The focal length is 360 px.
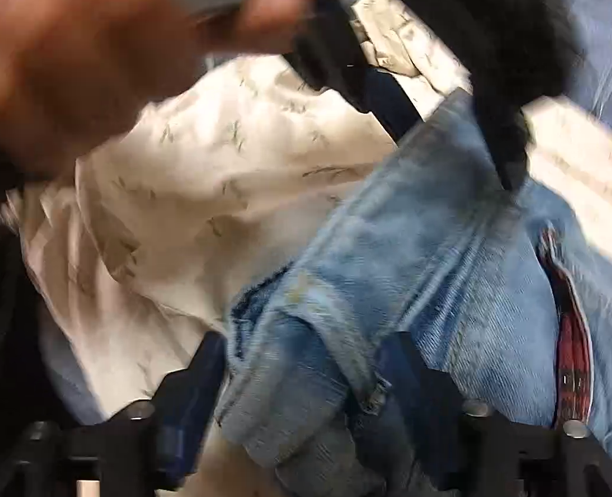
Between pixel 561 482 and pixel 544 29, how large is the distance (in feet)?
0.335

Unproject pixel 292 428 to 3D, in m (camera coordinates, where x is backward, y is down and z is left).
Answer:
(-0.103, 0.055, 0.004)

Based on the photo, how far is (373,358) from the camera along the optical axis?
0.350ft

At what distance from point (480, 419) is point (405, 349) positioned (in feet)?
0.105

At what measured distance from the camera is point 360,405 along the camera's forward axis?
0.106 meters

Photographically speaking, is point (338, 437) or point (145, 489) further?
point (338, 437)

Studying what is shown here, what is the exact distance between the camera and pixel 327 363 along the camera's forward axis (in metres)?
0.106

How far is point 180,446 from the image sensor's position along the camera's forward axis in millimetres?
67

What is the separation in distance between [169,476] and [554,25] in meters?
0.138

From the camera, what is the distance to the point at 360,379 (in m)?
0.104

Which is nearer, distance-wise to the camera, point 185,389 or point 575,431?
point 575,431

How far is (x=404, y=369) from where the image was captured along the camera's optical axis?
0.092 m

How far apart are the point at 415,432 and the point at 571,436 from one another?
38 mm

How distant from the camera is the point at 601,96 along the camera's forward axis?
12.13 inches

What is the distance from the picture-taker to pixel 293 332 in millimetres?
105

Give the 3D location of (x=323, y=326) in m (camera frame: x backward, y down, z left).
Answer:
(-0.104, 0.023, -0.005)

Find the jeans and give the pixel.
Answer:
(445,254)

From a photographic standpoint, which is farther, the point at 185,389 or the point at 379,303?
the point at 379,303
